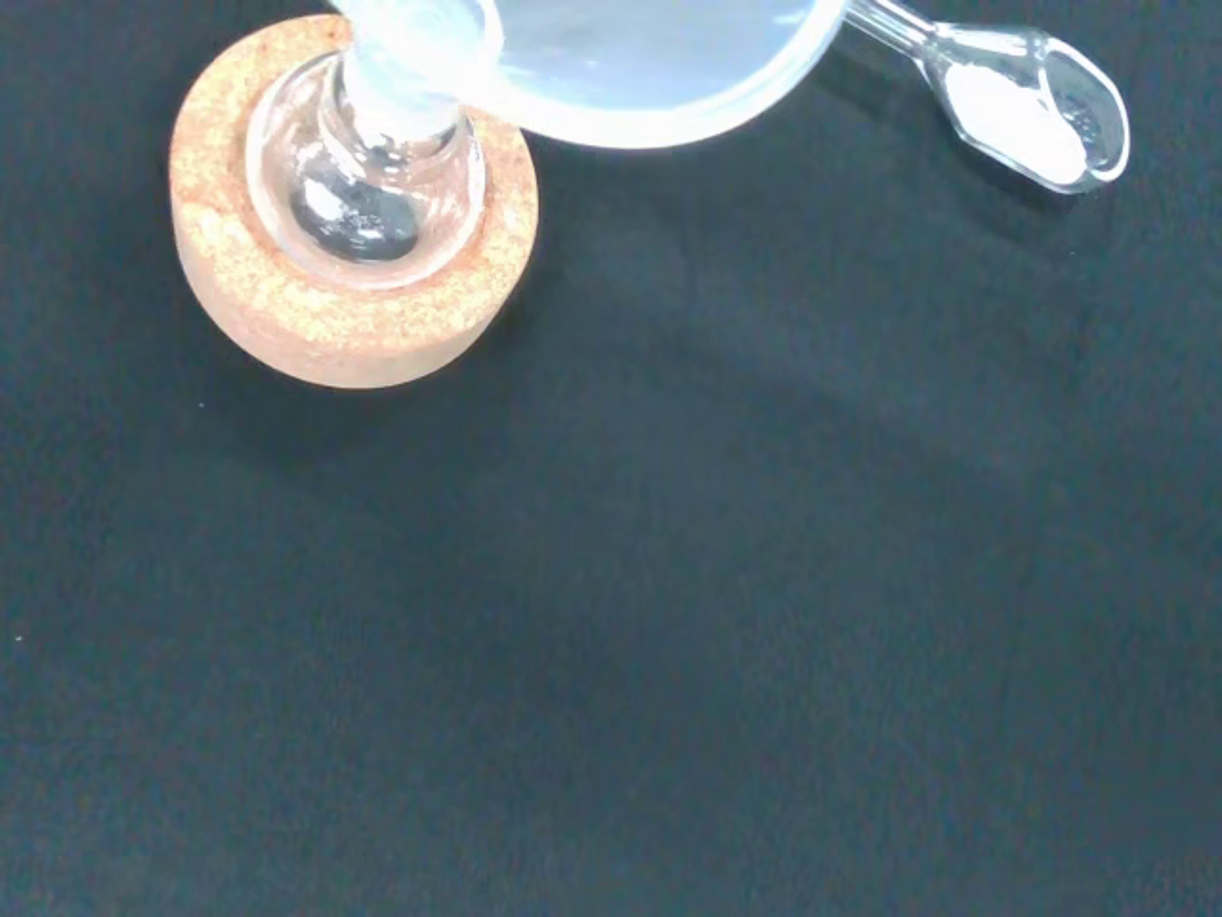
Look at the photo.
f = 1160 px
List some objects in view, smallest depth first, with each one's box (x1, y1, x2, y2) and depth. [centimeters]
round cork ring: [170, 15, 538, 388]; 24.4 cm
clear glass spoon: [848, 0, 1130, 195]; 34.3 cm

